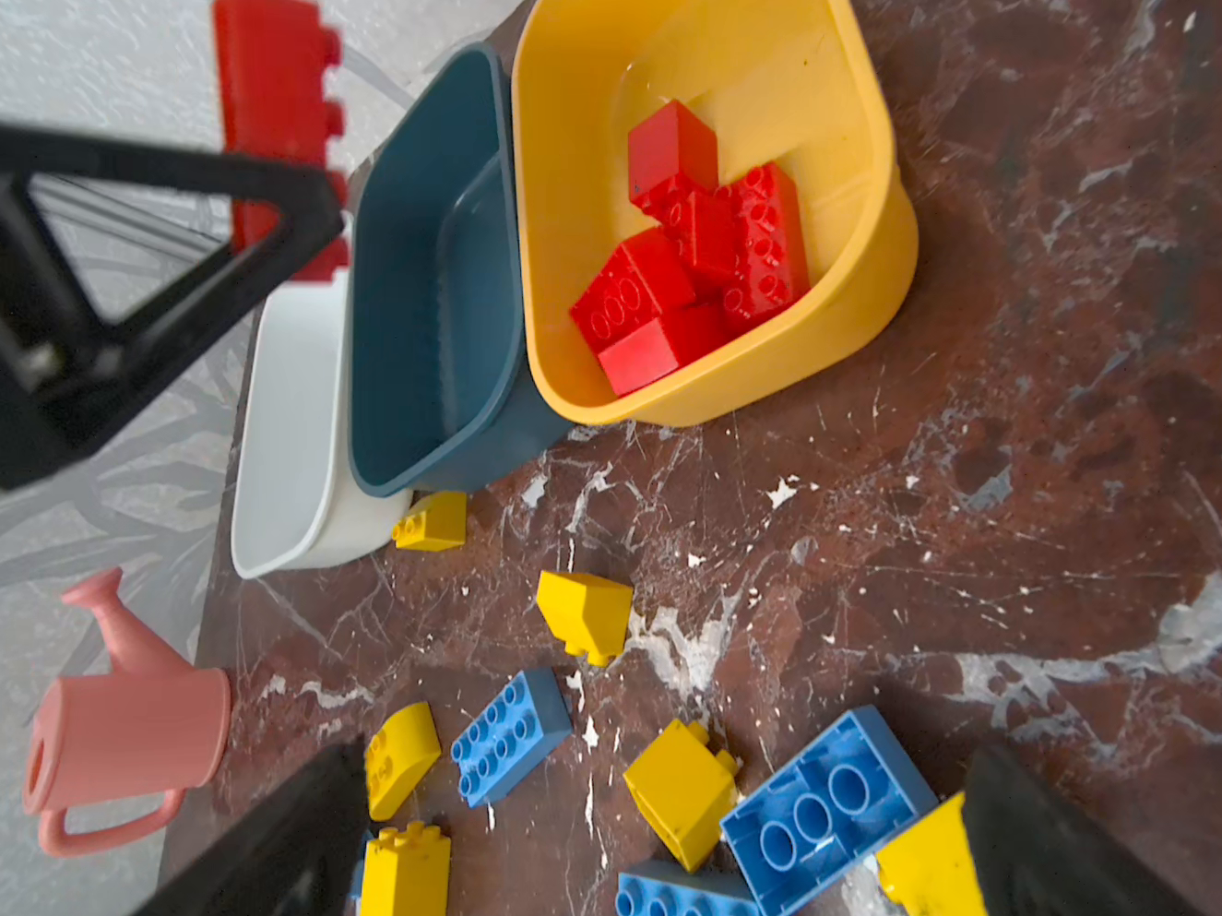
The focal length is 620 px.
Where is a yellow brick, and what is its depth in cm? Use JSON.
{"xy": [928, 861], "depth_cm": 16.8}
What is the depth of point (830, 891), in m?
0.212
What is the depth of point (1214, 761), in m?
0.159
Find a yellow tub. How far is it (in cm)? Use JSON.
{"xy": [694, 4], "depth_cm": 33.9}
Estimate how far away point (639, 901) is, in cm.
23.5
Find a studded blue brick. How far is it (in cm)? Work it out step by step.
Pixel: (522, 726)
Endpoints: (459, 785), (559, 689)
Size in the image = √((559 - 459)² + (785 - 689)²) = 139 px
True size ≈ 6.6 cm
Depth = focal length · true size / size in the image = 620 · 6.6 / 139 = 29.4 cm
